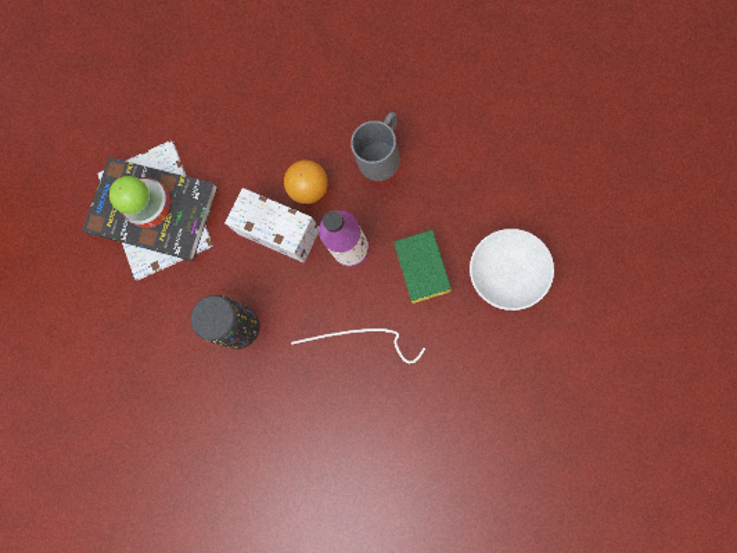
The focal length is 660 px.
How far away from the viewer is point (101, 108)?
1.276m

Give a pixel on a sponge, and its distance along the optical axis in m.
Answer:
[421, 266], 1.108 m

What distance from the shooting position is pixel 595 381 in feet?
3.498

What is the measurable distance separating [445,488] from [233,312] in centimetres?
44.0

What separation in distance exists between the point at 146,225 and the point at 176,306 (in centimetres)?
15.2

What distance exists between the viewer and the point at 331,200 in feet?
3.880

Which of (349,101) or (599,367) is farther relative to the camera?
(349,101)

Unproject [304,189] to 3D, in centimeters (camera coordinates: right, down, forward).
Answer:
(-10.9, -14.8, 112.5)

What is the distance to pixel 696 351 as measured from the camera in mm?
1056

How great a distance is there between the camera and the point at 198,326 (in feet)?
3.365

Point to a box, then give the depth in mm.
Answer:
(273, 225), 1107 mm

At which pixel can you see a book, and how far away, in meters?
[172, 229], 1.176 meters

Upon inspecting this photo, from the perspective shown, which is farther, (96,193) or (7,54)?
(7,54)

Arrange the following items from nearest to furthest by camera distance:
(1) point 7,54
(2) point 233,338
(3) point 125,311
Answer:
(2) point 233,338 → (3) point 125,311 → (1) point 7,54

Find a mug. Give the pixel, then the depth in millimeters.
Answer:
(376, 147), 1187 millimeters

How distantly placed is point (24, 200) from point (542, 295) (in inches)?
37.91

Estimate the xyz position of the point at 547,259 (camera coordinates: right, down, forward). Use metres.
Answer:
(0.295, -0.027, 1.078)

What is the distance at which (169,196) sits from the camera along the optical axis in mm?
1177

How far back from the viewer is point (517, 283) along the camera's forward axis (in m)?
1.109

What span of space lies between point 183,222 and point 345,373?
391mm

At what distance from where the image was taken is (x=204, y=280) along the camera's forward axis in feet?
3.881
